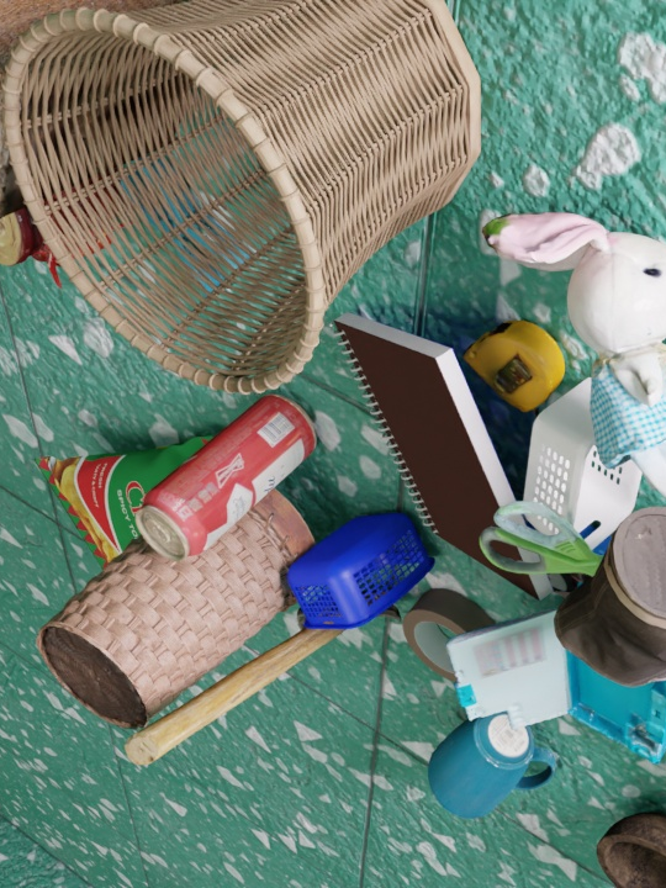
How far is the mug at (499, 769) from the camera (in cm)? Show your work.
Endpoints: (444, 808), (550, 750)
True size ≈ 11.9 cm
Size in pixels = sqrt((550 - 444)^2 + (808 - 750)^2) = 121 px
Focal length ≈ 1130 px
Distance from the camera = focal length * true size / size in pixels = 1130 * 11.9 / 121 = 111.1 cm
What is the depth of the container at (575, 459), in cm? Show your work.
Endpoints: (542, 410), (609, 536)
True size ≈ 9.9 cm
Size in pixels = sqrt((609 - 542)^2 + (536 - 410)^2) = 143 px
Distance from the camera = focal length * true size / size in pixels = 1130 * 9.9 / 143 = 78.2 cm
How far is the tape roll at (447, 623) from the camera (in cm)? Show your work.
Endpoints: (472, 599), (427, 666)
True size ≈ 7.4 cm
Size in pixels = sqrt((472 - 427)^2 + (666 - 599)^2) = 81 px
Distance from the camera = focal length * true size / size in pixels = 1130 * 7.4 / 81 = 103.2 cm
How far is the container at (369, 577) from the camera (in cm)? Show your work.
Endpoints: (300, 610), (418, 532)
True size ≈ 12.3 cm
Size in pixels = sqrt((418 - 300)^2 + (610 - 532)^2) = 141 px
Distance from the camera = focal length * true size / size in pixels = 1130 * 12.3 / 141 = 98.6 cm
